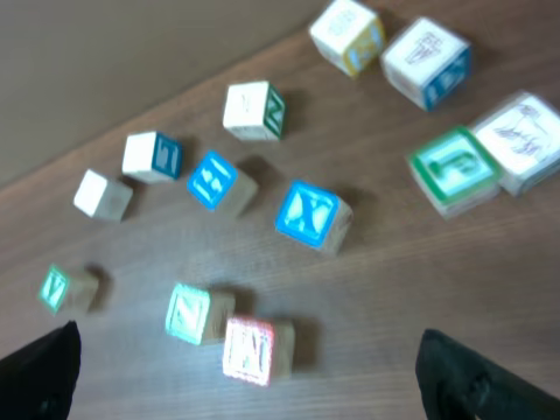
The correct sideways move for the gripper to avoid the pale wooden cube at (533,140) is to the left.
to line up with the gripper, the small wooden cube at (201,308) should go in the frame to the right.
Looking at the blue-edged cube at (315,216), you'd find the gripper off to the left in this shot.
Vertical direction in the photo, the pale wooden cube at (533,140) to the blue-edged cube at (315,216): down.
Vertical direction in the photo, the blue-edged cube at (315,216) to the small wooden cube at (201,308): down.
